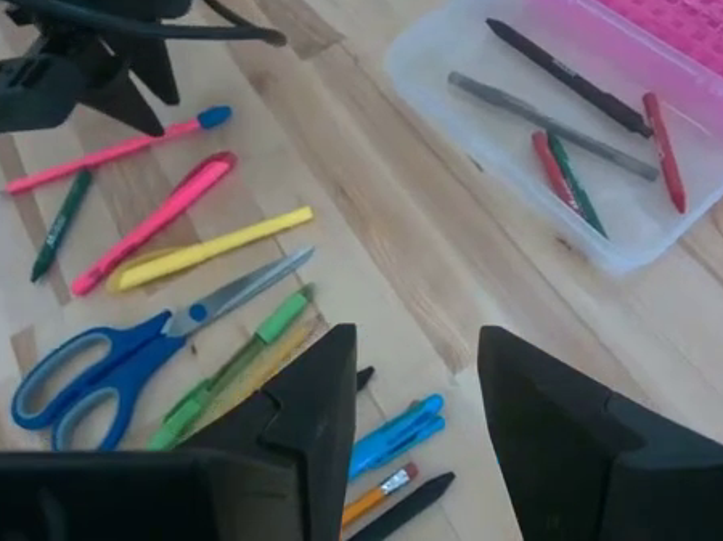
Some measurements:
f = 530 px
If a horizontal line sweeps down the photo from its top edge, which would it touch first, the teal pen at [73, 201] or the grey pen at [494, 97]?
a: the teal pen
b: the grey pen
b
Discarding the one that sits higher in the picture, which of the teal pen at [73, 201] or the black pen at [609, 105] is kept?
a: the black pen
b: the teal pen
b
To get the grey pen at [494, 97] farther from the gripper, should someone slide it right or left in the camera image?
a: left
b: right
b
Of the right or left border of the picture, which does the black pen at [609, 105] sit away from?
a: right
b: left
b
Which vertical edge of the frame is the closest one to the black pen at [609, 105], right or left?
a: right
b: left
a
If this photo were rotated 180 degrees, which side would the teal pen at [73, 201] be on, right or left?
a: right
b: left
a
